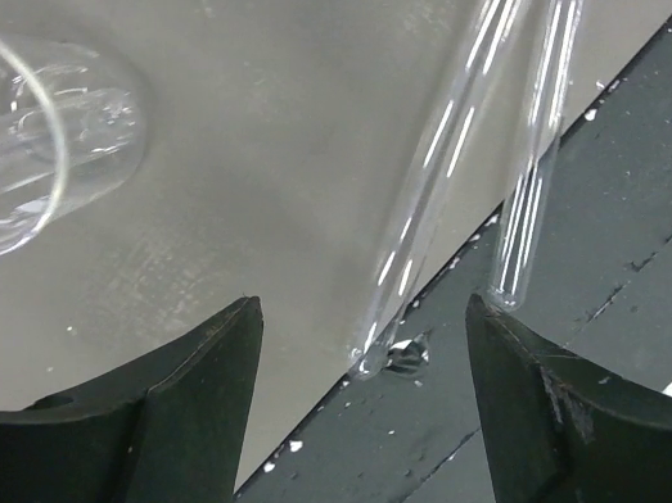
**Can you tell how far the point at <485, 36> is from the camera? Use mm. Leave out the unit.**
177

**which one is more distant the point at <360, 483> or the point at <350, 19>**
point at <360, 483>

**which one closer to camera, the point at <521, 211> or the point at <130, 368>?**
point at <130, 368>

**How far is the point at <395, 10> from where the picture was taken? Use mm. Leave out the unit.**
175

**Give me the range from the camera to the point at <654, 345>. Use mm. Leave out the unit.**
211

